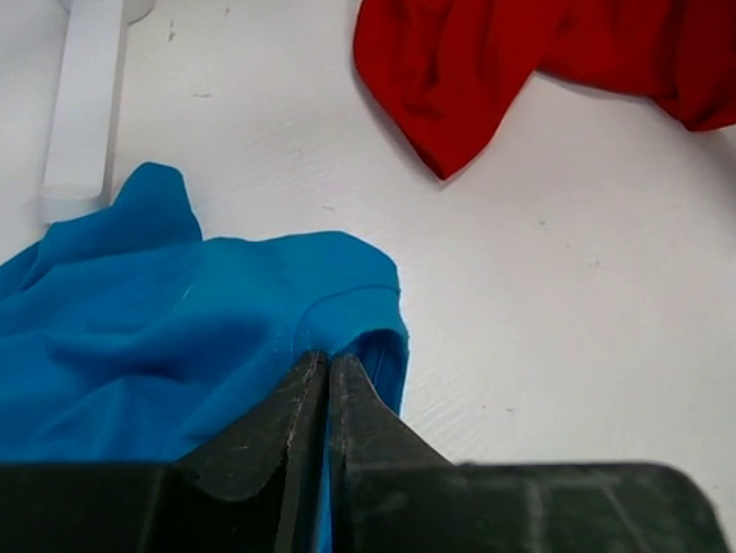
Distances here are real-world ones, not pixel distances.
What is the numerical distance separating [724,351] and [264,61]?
0.35 metres

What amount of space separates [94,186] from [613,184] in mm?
338

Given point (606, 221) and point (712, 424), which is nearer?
point (712, 424)

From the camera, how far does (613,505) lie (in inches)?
1.27

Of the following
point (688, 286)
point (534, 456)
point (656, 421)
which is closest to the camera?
point (534, 456)

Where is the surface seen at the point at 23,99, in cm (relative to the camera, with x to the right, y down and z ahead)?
(-19.7, -10.1, 33.4)

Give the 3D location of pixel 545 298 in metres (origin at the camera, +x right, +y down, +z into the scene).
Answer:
(0.109, 0.014, 0.367)

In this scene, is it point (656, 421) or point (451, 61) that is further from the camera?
point (451, 61)

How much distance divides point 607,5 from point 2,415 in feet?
1.52

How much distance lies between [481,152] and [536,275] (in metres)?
0.09

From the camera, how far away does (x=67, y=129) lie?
31.3 cm

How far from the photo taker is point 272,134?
0.37 metres

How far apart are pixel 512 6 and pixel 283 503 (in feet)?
1.45

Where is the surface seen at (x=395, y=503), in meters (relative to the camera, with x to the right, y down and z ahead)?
(0.001, 0.012, 0.032)

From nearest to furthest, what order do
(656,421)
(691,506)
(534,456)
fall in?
(691,506) → (534,456) → (656,421)

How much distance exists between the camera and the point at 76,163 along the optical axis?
305 mm

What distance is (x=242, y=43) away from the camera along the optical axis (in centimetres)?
39.6

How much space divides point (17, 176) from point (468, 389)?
0.884ft

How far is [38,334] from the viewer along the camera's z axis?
243mm

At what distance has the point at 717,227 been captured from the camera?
43.3 cm

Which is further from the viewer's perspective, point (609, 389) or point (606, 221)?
point (606, 221)

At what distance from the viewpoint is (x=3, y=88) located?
33.4 cm

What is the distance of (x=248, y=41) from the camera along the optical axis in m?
0.40
